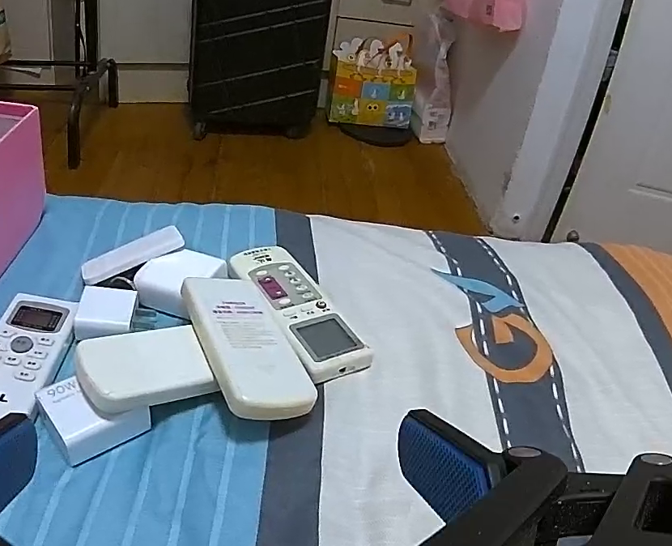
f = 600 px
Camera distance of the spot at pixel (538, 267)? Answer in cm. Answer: 55.8 cm
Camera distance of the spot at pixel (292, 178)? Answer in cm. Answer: 150.4 cm
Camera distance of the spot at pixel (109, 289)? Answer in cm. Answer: 41.4 cm
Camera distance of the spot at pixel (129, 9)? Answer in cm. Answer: 152.0 cm
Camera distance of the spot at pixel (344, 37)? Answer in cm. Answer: 170.1 cm
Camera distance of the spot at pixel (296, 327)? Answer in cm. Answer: 41.3 cm
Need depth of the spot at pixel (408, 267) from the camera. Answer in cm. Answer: 51.3 cm
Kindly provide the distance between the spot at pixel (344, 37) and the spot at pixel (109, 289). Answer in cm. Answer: 148.2 cm
